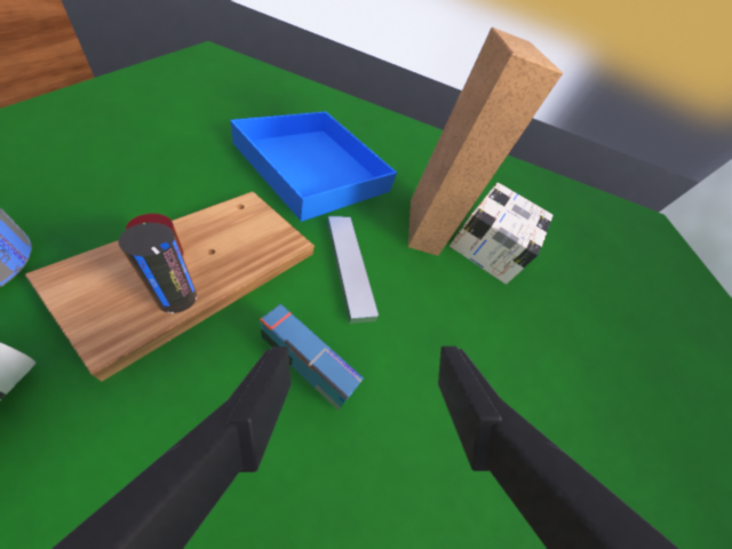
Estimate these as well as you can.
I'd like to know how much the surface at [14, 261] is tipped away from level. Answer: 90 degrees
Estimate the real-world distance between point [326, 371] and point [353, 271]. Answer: 9.3 cm
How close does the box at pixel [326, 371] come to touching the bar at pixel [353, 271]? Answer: 3.5 cm
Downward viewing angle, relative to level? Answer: 50 degrees
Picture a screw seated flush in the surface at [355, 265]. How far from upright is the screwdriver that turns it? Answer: 0 degrees
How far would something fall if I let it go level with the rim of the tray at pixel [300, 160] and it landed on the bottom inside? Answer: 2.3 cm
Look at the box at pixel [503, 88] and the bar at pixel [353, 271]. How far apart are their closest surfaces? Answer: 5.5 cm
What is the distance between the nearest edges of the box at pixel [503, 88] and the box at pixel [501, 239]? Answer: 1.3 cm
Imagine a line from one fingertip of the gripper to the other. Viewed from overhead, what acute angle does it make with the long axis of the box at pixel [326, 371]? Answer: 38 degrees
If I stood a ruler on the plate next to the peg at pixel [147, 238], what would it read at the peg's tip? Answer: 5.4 cm
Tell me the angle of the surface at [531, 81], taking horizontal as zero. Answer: 90 degrees
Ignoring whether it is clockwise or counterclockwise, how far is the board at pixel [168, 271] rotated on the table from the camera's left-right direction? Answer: 49 degrees
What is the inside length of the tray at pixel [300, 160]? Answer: 13.2 cm
